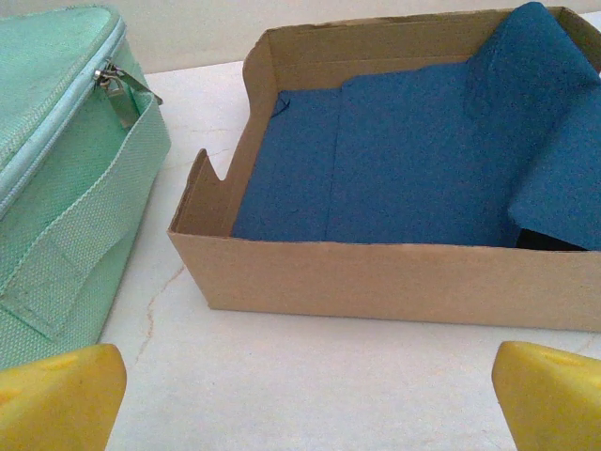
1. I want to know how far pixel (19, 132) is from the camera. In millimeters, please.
150
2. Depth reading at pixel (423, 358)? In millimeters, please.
157
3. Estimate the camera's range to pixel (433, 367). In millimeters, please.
154
